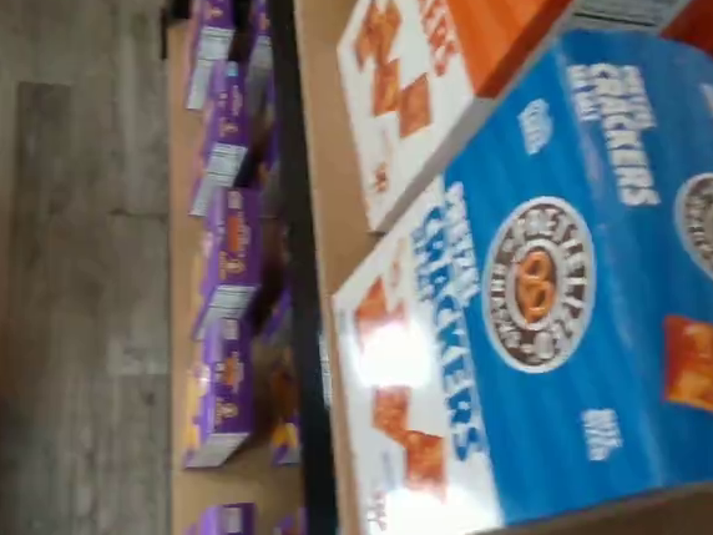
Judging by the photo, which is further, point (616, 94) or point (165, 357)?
point (165, 357)

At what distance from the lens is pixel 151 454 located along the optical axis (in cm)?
105.2

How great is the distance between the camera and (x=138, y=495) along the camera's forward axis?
1.023 m

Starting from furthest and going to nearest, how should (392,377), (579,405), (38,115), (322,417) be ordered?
(38,115) → (322,417) → (392,377) → (579,405)

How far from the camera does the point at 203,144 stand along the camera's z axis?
1.076 metres

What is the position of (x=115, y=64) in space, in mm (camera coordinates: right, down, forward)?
(-422, -355, 1330)

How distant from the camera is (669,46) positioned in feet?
0.826

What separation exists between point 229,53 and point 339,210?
726 mm

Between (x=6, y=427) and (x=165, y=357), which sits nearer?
(x=6, y=427)

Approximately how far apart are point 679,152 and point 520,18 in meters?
0.103

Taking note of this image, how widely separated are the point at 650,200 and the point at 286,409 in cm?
80.5

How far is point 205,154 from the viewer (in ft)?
3.473

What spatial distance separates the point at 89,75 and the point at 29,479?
0.683 metres

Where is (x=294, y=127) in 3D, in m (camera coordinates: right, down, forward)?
(-0.043, -0.098, 0.530)

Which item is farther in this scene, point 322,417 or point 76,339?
point 76,339

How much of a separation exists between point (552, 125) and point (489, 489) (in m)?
0.125

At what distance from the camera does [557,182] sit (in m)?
0.239

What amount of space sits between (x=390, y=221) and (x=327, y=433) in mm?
126

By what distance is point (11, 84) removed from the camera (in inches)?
48.97

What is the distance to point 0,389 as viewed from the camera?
102.4 centimetres

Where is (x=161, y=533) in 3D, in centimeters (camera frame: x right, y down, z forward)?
(-26.3, 35.8, 101.1)

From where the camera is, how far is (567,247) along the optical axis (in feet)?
0.759

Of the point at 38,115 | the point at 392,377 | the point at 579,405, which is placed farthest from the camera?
the point at 38,115
